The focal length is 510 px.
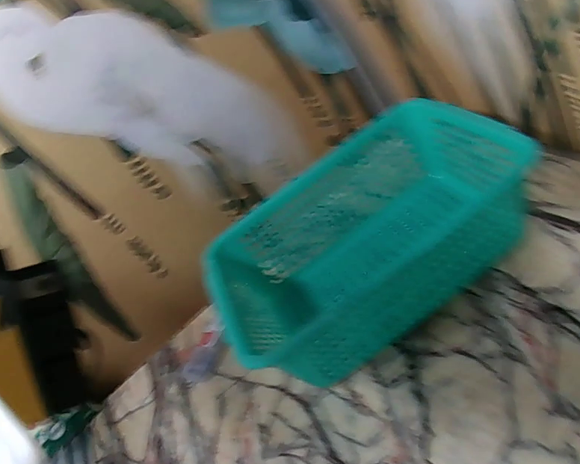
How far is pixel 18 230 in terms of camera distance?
64.7cm

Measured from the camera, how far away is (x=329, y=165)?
626mm

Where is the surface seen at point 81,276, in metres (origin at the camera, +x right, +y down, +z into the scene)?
(-0.310, 0.062, 0.706)

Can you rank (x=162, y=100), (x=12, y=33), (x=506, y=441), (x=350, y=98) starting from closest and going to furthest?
(x=506, y=441) → (x=12, y=33) → (x=162, y=100) → (x=350, y=98)

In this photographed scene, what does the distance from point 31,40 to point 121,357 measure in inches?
20.27

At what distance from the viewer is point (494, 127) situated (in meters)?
0.48

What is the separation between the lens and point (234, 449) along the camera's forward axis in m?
0.49

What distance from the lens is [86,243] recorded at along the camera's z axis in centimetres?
69.8

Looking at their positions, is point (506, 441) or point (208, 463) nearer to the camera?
point (506, 441)

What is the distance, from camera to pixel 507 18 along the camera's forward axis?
1.656ft

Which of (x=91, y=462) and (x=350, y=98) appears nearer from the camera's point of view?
(x=91, y=462)

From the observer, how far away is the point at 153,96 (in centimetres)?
69.3

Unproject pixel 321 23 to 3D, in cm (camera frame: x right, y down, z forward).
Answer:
(6.0, -34.8, 78.1)

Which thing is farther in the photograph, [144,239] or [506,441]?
[144,239]

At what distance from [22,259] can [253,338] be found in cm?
40.0

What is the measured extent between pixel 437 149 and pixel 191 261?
411mm

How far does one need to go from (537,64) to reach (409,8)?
0.668 ft

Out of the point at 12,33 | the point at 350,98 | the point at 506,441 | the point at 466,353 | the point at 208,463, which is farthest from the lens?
the point at 350,98

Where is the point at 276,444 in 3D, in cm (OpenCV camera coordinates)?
(-1.1, 21.0, 47.0)

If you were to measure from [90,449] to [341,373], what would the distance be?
0.39m

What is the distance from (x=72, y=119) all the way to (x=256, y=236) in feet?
1.01

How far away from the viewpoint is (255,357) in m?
0.42

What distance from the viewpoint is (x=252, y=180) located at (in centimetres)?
79.6
